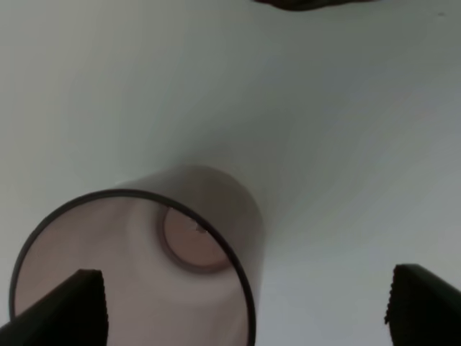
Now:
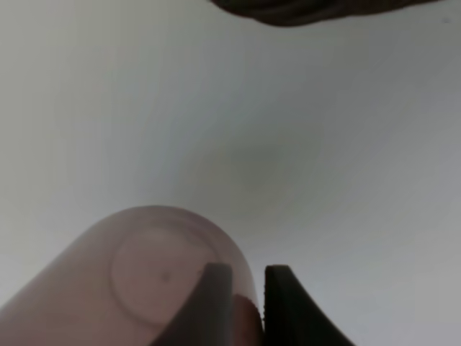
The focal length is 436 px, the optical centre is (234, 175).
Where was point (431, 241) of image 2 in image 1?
[427, 214]
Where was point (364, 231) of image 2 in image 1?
[365, 205]
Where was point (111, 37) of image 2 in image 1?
[134, 26]
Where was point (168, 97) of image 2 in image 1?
[186, 81]
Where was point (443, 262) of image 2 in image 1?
[438, 234]
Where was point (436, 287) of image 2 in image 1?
[432, 258]
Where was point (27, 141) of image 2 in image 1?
[56, 122]
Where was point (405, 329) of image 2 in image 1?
hidden
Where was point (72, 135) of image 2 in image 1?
[97, 116]
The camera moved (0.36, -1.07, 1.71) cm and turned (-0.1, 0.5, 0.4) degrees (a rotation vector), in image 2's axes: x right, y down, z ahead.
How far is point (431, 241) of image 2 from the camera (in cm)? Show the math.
Match in image 1: (427, 214)
Lens distortion: small
Corrected for the turn = (427, 214) rotated by (0.1, -0.5, -0.4) degrees = (423, 212)
Parallax in y = 212 - 241 = -29 px
Pixels from centre = 212 - 175 = 37 px
Depth = (focal length · move down - pixels from centre · move ahead) / parallax = (436 · (-1.07) - 37 · 1.71) / (-29) = (-466.52 - 63.27) / (-29) = -529.79 / (-29) = 18.3 cm
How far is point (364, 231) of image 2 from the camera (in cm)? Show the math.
Match in image 1: (365, 205)
Lens distortion: small
Corrected for the turn = (365, 205) rotated by (0.1, -0.5, -0.4) degrees = (361, 203)
Parallax in y = 203 - 231 = -28 px
Pixels from centre = 203 - 175 = 28 px
Depth = (focal length · move down - pixels from centre · move ahead) / parallax = (436 · (-1.07) - 28 · 1.71) / (-28) = (-466.52 - 47.88) / (-28) = -514.4 / (-28) = 18.4 cm
